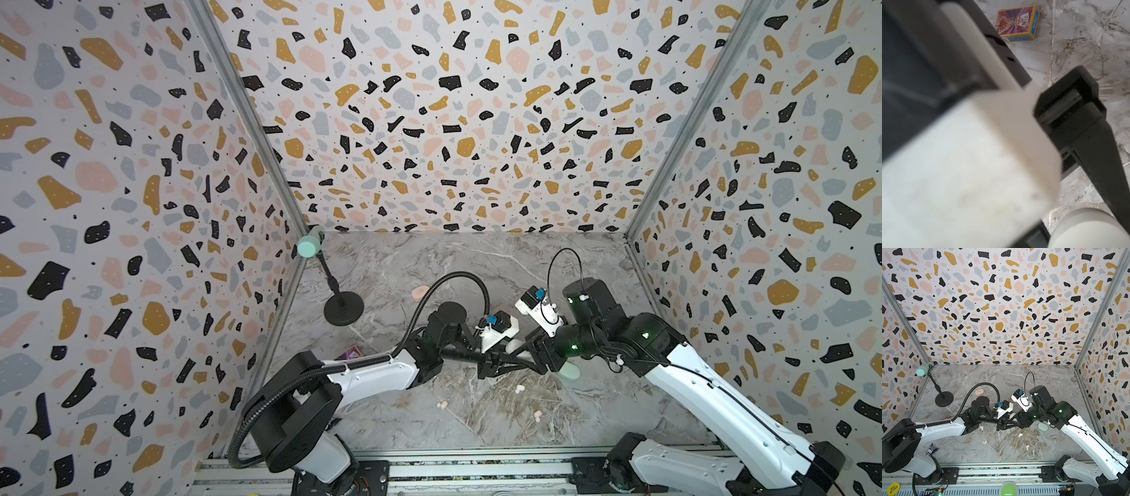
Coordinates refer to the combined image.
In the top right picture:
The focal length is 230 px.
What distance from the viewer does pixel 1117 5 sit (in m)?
0.379

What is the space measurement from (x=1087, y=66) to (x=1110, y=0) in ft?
0.408

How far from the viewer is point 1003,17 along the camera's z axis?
1.669 feet

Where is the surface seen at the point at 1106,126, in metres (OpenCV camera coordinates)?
(0.045, 0.001, 0.096)

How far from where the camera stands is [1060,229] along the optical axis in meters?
0.093

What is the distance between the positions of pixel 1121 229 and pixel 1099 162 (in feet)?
0.096

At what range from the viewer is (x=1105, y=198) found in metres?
0.096

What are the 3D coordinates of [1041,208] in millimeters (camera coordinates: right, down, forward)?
(5, 12, 33)

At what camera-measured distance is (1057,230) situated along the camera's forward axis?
9.5 centimetres

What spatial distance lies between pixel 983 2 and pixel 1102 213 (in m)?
0.587

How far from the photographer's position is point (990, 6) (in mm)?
575

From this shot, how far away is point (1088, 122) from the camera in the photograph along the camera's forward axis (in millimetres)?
99

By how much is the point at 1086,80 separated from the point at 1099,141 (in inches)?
1.15

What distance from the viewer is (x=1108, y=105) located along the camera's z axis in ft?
1.096
